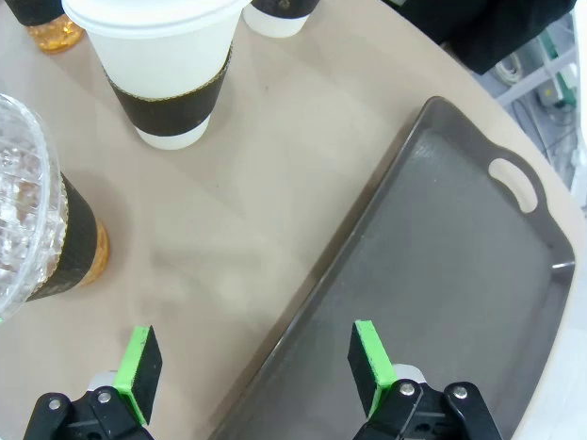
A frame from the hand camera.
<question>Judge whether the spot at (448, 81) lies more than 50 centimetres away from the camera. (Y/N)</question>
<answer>N</answer>
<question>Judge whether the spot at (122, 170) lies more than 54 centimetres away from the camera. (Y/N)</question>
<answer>N</answer>
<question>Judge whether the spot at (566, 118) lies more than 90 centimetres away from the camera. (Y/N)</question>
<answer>Y</answer>
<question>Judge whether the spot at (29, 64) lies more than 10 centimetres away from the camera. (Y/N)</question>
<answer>Y</answer>
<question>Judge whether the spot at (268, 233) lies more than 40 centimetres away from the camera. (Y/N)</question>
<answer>N</answer>
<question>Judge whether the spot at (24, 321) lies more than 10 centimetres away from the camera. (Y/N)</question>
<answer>Y</answer>
